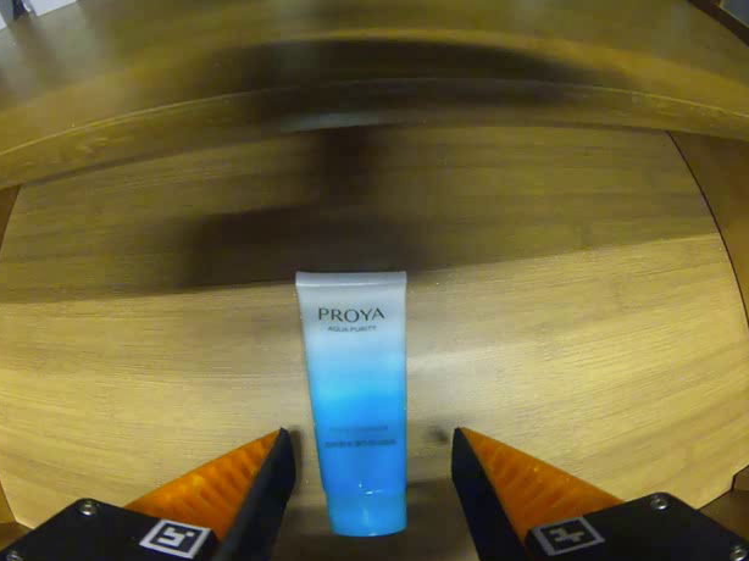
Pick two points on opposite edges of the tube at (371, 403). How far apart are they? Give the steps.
Physical span ≈ 3.3 cm
Edge pixels: (311, 404), (408, 403)
Apparent span = √((408 - 311)² + (404 - 403)²) = 97 px
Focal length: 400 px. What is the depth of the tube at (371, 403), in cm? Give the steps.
Depth = focal length · physical span / apparent span = 400 · 3.3 / 97 = 13.6 cm
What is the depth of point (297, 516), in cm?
14.0
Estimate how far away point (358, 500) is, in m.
0.116
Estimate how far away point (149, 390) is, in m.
0.154
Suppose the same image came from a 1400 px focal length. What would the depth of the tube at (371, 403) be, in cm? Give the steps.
Depth = focal length · physical span / apparent span = 1400 · 3.3 / 97 = 47.6 cm
